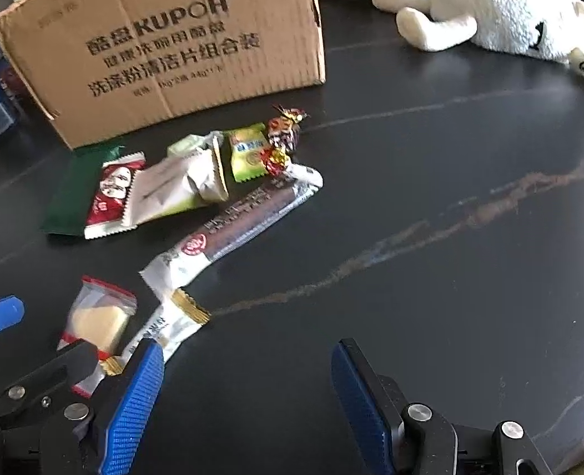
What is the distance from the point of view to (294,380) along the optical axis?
0.14 metres

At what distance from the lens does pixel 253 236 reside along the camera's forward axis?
18.5 centimetres

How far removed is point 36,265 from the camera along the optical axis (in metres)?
0.19

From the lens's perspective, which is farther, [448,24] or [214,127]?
[448,24]

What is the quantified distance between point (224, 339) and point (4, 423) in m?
0.10

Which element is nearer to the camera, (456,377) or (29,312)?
(456,377)

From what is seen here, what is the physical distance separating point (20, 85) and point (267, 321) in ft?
1.57

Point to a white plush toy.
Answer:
(502, 8)

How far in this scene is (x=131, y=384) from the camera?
8.3 centimetres

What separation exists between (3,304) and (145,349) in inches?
4.59

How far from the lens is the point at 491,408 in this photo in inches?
4.78

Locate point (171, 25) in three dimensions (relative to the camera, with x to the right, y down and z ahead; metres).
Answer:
(-0.078, -0.149, 0.195)

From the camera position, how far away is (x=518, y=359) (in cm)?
13.1

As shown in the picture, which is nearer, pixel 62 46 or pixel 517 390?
pixel 517 390

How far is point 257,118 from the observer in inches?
9.71

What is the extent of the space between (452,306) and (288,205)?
0.10 metres

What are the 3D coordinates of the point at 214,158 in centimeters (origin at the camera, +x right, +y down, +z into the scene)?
(-4.5, -4.7, 19.5)

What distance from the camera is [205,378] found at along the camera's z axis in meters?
0.14
